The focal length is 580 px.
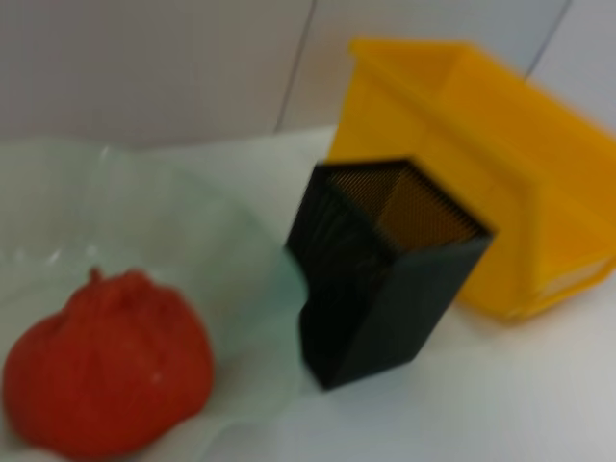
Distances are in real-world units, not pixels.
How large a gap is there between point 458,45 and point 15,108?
356 mm

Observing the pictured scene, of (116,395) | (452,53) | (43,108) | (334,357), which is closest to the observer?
(116,395)

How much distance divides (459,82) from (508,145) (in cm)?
7.4

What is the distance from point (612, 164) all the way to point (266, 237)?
11.02 inches

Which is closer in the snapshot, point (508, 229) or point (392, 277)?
point (392, 277)

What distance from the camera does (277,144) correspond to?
0.531 metres

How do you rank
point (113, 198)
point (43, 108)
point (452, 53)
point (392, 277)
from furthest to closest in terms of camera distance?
point (452, 53)
point (43, 108)
point (113, 198)
point (392, 277)

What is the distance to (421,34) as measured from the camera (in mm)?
579

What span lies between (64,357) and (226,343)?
9.9 centimetres

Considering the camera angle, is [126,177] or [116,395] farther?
[126,177]

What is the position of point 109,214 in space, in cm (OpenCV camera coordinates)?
(-11.5, -1.2, 35.3)

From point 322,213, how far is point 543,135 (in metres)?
0.262

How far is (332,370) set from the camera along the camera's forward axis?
31.7cm

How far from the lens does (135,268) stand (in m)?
0.357

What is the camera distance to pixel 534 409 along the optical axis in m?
0.370

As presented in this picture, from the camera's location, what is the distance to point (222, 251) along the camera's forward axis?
1.130 feet

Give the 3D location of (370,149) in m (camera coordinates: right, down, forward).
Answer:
(0.054, -0.066, 0.460)

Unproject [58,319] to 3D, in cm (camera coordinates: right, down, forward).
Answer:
(-10.2, 3.6, 24.8)

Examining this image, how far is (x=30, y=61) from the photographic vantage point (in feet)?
1.203

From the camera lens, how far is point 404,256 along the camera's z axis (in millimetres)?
266

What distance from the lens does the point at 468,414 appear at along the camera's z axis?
1.148ft

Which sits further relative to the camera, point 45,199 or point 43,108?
point 43,108
